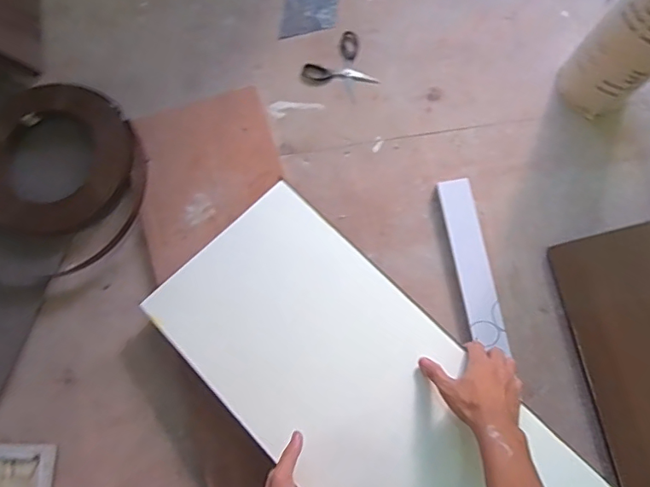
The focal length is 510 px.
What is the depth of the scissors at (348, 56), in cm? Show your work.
Edges: (301, 80), (379, 80)
Real span parallel to the image plane ≈ 13.6 cm
Apparent span = 379 − 301 = 78 px
Depth = focal length × real span ÷ apparent span = 510 × 13.6 ÷ 78 = 88.9 cm
